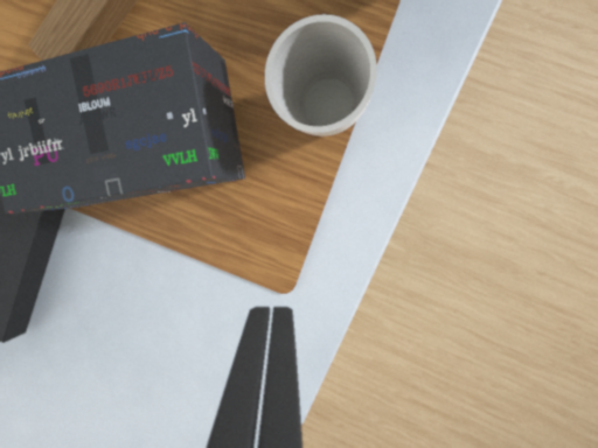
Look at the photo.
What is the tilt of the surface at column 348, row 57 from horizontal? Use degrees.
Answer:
83
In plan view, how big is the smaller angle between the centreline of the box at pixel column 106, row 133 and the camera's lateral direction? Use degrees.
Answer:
9
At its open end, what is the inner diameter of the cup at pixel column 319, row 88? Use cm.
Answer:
4.6
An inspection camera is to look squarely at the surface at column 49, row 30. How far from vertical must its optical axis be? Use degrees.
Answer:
0
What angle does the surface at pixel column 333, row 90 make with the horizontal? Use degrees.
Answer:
0
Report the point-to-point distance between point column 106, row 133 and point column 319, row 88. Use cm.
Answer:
12.8
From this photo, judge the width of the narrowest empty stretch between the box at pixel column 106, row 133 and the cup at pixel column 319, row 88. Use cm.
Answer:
3.9
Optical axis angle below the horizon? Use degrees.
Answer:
78
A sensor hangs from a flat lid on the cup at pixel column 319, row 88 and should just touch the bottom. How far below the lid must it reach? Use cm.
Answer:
5.9
